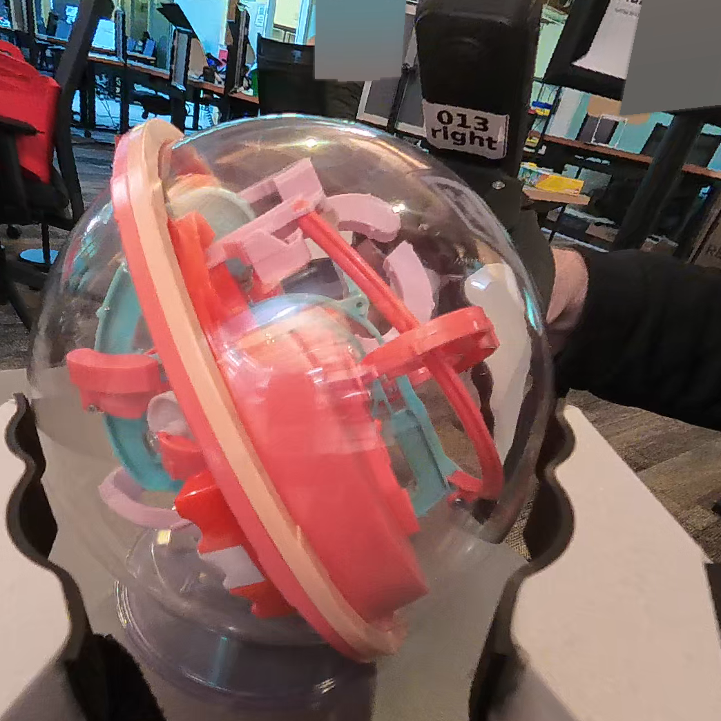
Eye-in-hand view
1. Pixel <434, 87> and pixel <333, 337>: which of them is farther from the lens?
pixel <434, 87>
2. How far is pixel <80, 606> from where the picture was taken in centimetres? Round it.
7 cm
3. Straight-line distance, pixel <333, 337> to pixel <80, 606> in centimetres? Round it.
6 cm
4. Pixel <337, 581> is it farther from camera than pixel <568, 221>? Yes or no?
no
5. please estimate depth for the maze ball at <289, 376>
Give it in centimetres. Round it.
10 cm
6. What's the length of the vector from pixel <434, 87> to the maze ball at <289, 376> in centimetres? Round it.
21 cm
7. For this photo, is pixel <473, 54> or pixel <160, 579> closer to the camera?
pixel <160, 579>
